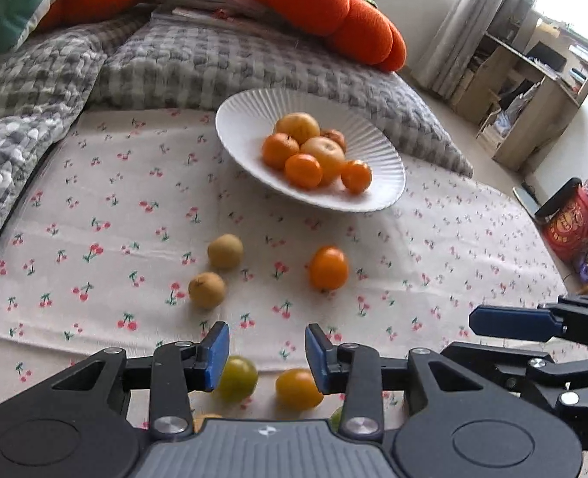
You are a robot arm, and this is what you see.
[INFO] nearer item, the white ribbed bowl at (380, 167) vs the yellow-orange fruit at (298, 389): yellow-orange fruit
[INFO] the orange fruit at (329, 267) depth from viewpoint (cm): 25.4
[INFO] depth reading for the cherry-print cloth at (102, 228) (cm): 23.5
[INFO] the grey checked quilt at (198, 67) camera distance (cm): 34.6
